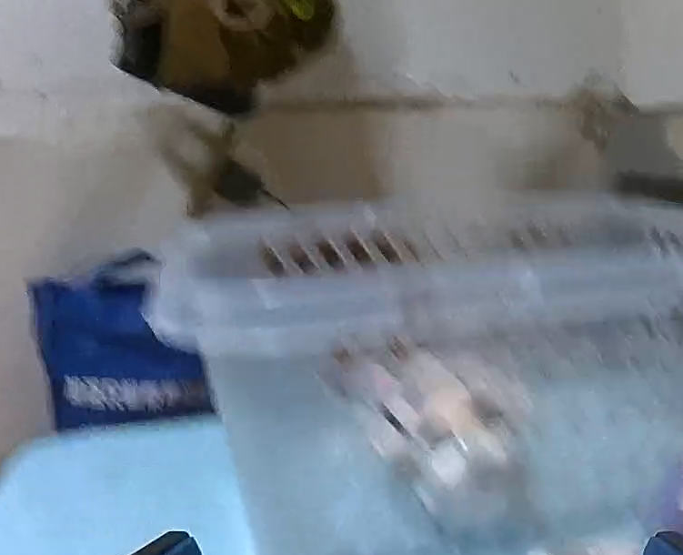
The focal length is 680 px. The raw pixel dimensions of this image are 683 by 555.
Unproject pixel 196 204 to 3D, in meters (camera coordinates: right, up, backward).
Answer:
(-0.210, 0.109, -0.970)

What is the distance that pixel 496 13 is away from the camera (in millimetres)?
1180

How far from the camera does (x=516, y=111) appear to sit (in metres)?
1.226

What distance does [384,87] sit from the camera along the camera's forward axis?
1107 millimetres

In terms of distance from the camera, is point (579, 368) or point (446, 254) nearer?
point (579, 368)

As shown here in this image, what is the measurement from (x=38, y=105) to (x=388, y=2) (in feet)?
1.920

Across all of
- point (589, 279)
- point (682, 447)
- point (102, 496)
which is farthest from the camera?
point (102, 496)

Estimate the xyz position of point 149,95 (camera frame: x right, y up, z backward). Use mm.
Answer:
(-280, 269, -934)

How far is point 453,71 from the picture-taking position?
115.9 centimetres

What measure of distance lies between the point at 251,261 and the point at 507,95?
98.5 centimetres

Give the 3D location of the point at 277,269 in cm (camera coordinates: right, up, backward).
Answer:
(-3.5, 0.5, -36.8)

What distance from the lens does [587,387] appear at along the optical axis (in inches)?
9.21

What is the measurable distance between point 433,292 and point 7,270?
838mm

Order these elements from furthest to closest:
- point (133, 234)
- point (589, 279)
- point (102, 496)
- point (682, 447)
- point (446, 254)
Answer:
point (133, 234) → point (446, 254) → point (102, 496) → point (682, 447) → point (589, 279)

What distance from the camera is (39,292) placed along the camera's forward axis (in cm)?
86.1

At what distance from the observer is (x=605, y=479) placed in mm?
255

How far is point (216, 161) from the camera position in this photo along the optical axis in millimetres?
965

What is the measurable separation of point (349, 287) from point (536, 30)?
1196 millimetres

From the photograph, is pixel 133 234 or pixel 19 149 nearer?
pixel 19 149

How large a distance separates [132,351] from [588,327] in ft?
2.306

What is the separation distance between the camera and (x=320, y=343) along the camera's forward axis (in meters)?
0.199

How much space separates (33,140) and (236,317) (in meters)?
0.809

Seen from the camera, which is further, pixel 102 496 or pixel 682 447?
pixel 102 496
